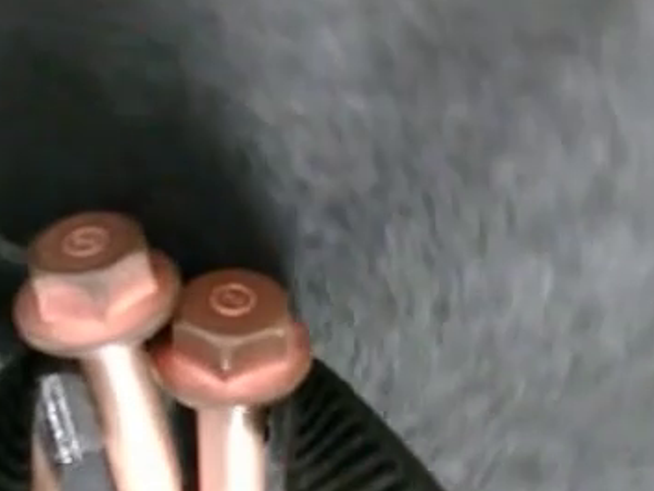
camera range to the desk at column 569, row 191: 11.3 cm
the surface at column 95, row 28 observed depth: 9.6 cm
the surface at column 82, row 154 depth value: 10.5 cm
